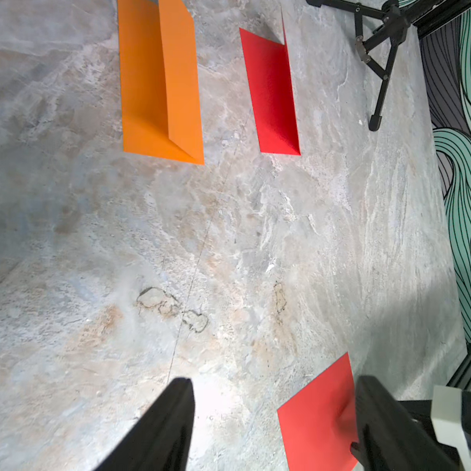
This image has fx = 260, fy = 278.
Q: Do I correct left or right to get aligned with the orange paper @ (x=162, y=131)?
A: Left
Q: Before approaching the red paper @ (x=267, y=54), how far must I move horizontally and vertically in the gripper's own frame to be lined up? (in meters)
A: 0.007m to the left, 0.127m up
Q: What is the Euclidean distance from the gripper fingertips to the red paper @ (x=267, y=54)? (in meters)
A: 0.308m
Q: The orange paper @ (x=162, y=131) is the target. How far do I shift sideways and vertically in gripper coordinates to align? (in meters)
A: 0.087m to the left, 0.066m up
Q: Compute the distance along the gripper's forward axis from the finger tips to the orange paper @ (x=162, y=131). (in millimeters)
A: 158mm
